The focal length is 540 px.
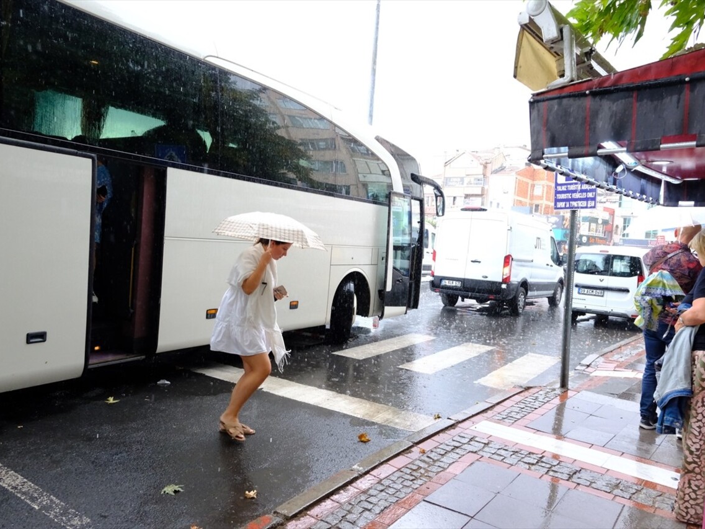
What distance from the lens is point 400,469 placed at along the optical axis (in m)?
4.38

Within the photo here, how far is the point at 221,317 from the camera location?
4757mm

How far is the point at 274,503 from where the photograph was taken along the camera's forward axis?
3.82m

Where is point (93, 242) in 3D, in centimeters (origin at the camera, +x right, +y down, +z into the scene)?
(-258, -22, 536)

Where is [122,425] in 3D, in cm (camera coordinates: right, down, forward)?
(-218, 152, 509)

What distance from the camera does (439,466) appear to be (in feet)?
14.7

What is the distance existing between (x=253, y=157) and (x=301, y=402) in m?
3.22

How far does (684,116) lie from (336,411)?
4.26 metres

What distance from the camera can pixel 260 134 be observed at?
7.21 meters

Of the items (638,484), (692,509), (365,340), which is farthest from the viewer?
(365,340)

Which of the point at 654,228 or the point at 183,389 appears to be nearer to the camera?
the point at 183,389

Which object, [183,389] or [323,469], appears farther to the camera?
[183,389]

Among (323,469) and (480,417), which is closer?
(323,469)

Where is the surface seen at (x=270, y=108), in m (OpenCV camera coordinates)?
(-1.13, -2.14, 7.40)

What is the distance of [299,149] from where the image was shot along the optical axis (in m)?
8.00

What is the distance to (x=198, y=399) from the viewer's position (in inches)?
237

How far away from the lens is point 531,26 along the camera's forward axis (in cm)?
400

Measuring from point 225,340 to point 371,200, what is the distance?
5.63 metres

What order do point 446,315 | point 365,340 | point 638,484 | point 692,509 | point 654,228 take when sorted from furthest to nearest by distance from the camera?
1. point 446,315
2. point 365,340
3. point 654,228
4. point 638,484
5. point 692,509

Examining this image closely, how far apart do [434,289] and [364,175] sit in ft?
20.7

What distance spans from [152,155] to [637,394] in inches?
262

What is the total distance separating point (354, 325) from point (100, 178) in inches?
268

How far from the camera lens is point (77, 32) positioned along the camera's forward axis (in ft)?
16.8
